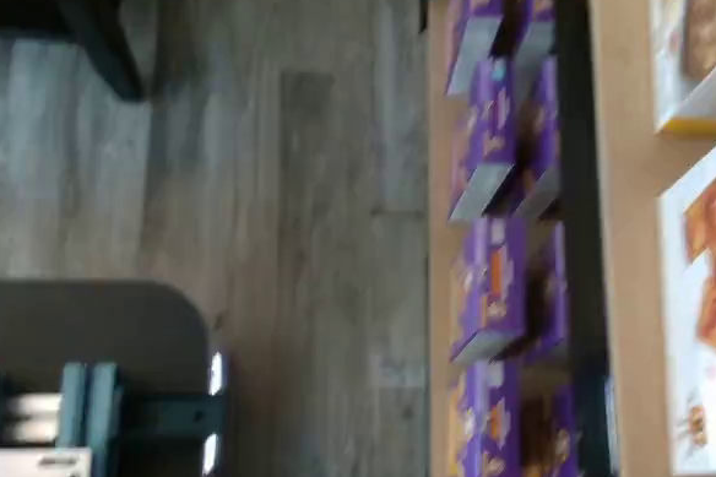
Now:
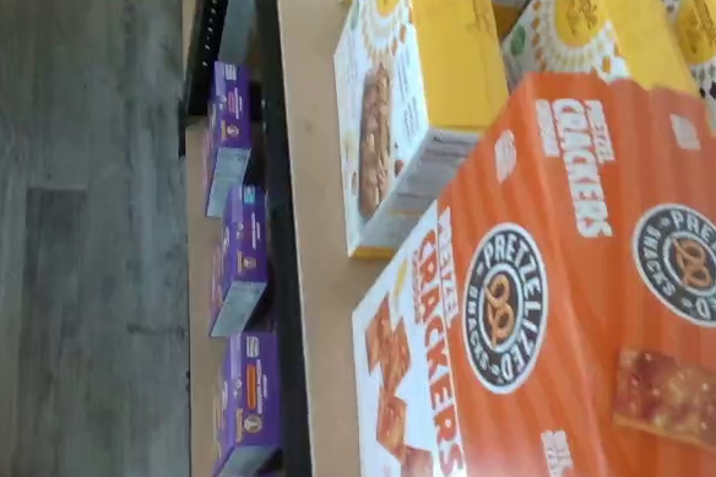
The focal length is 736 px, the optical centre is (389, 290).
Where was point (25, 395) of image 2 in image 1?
[282, 269]
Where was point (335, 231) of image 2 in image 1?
[641, 100]
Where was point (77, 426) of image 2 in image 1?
[327, 300]
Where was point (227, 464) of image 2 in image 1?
[467, 347]
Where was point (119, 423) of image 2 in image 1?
[363, 300]
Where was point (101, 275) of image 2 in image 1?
[346, 158]
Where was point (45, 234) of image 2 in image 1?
[297, 117]
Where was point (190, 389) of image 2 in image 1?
[429, 272]
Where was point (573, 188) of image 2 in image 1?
out of view
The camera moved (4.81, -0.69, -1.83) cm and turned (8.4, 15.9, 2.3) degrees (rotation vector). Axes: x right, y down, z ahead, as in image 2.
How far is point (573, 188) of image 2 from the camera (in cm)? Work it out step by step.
Same point in image 1: out of view, so can't triangulate
Depth by eye ≈ 22.7 cm
